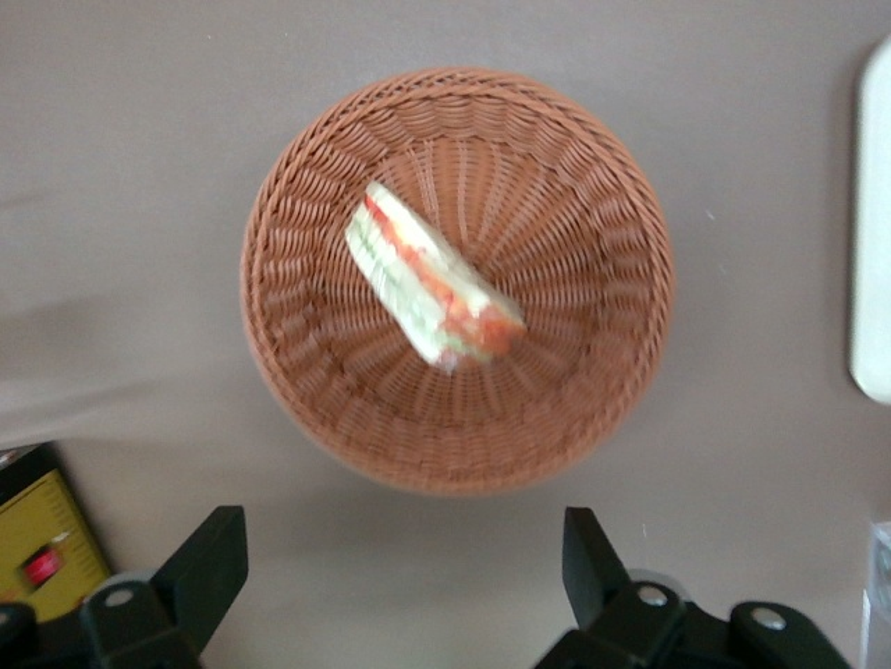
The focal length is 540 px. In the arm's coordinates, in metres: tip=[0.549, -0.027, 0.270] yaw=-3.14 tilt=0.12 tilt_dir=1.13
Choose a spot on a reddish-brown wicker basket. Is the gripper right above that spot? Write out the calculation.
Reddish-brown wicker basket: at (521, 177)
Spot straight below the gripper: (440, 361)
Offset right in the picture ≈ 0.052 m
Offset up in the picture ≈ 0.103 m
Picture right, in the arm's axes = (cos(yaw), sin(yaw)) = (cos(-3.14), sin(-3.14)) = (-1.000, -0.002)
Picture up, in the arm's axes = (-sin(yaw), cos(yaw)) = (0.002, -1.000)
Move = offset right × picture right + offset up × picture up = 0.052 × (-1.000, -0.002) + 0.103 × (0.002, -1.000) = (-0.052, -0.103) m
Target = tip + move = (0.549, -0.027) + (-0.052, -0.103) = (0.497, -0.130) m
Distance to move = √((-0.052)² + (-0.103)²) = 0.115 m
Lined up (within 0.02 m)? 0.115 ≥ 0.02, so no
